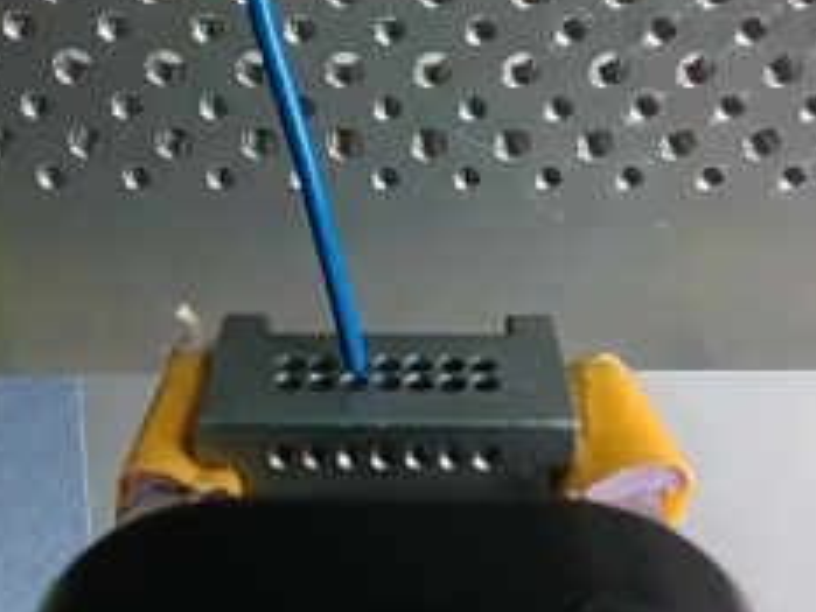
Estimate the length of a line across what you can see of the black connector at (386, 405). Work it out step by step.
Actual size ≈ 4.1 cm
Endpoints: (201, 405), (569, 405)
Size in the image = 569 - 201 = 368 px
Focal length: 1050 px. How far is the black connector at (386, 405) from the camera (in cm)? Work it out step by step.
Distance = focal length * actual size / size in the image = 1050 * 4.1 / 368 = 11.7 cm
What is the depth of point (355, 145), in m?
0.25
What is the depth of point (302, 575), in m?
0.09
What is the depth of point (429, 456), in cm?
11.9
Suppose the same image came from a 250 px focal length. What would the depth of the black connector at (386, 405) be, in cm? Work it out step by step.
Distance = focal length * actual size / size in the image = 250 * 4.1 / 368 = 2.8 cm
